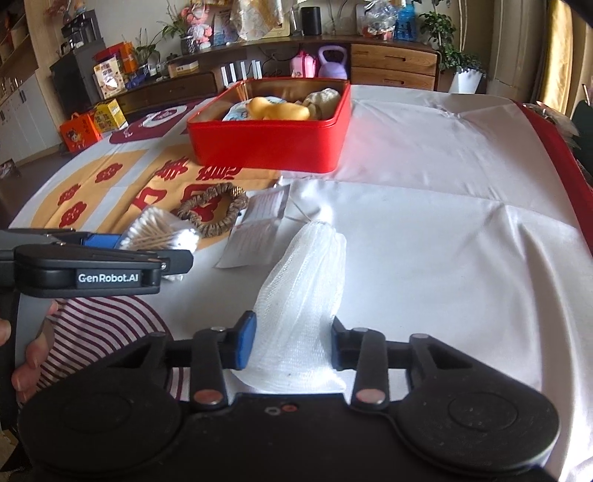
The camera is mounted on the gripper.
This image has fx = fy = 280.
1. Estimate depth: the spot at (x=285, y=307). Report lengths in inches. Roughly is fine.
About 5 inches.
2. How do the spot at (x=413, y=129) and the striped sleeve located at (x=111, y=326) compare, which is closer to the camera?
The striped sleeve located at (x=111, y=326).
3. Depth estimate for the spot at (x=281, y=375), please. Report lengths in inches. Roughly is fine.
About 5 inches.
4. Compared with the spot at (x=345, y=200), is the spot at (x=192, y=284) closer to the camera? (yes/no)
Yes.
